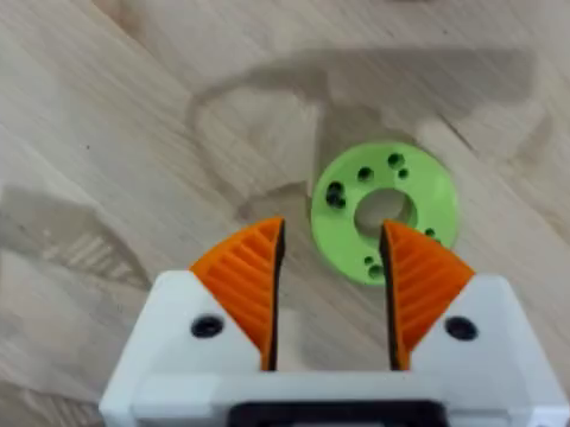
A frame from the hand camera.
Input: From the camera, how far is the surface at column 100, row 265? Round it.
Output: About 30 centimetres
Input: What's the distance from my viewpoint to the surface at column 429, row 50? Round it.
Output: About 25 centimetres
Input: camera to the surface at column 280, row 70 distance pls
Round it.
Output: About 26 centimetres
